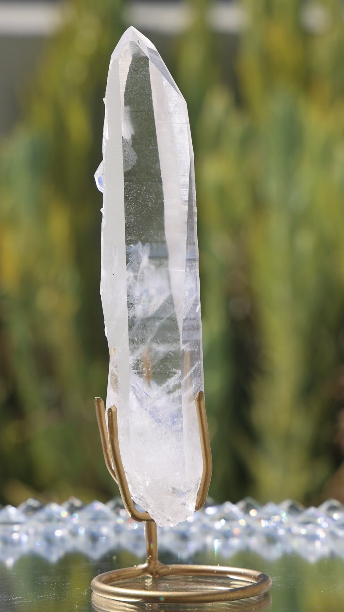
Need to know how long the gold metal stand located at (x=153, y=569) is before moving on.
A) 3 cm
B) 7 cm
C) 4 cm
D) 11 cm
B
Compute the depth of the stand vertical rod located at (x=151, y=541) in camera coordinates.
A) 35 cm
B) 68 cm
A
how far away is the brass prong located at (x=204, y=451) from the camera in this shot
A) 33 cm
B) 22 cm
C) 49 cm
A
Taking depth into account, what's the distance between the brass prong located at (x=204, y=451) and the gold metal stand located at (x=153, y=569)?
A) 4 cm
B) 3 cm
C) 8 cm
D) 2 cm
A
